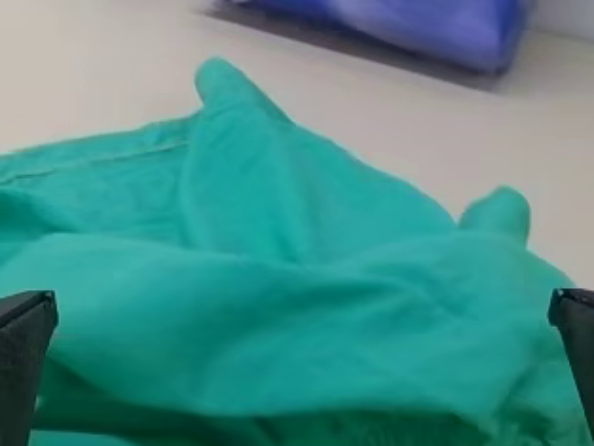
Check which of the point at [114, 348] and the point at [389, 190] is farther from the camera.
point at [389, 190]
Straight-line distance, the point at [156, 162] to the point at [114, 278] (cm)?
17.9
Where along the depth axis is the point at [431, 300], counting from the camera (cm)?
19.1
